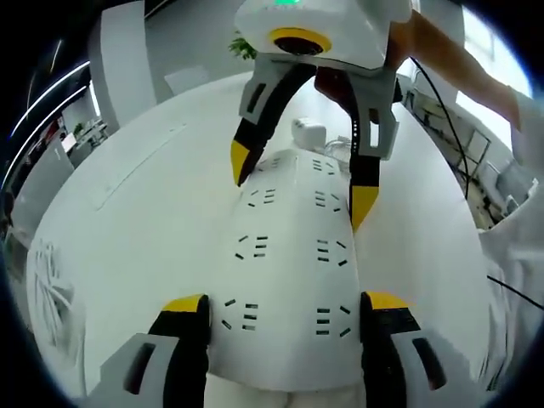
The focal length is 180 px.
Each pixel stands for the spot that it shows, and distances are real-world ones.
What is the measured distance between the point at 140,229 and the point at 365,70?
0.248m

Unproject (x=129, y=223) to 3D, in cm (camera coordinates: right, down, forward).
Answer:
(-18.4, 1.4, 16.5)

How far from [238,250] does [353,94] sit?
12.8cm

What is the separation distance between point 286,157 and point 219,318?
150 mm

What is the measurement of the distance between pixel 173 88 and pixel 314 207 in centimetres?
131.7

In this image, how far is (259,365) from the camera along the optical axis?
0.062m

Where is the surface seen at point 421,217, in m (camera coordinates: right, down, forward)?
(0.164, 0.006, 0.160)

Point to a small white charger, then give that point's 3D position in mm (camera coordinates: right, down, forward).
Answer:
(308, 131), at (38, -106, 217)

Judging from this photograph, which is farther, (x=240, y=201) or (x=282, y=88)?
(x=240, y=201)

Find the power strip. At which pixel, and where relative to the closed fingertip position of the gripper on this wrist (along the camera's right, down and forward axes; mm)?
(289,263), offset (8, -21, -26)

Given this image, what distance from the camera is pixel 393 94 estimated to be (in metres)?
0.080

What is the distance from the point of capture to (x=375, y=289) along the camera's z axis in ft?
0.386

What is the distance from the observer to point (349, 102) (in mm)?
104

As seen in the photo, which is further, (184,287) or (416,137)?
(416,137)

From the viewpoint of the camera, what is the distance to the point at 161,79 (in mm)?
1597

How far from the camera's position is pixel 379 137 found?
0.101 metres

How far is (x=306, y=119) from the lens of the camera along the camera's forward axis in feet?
0.751

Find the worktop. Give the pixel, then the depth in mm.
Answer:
(136, 212), 175 mm

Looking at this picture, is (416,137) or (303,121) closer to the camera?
(303,121)

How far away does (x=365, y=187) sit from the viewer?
0.393 feet
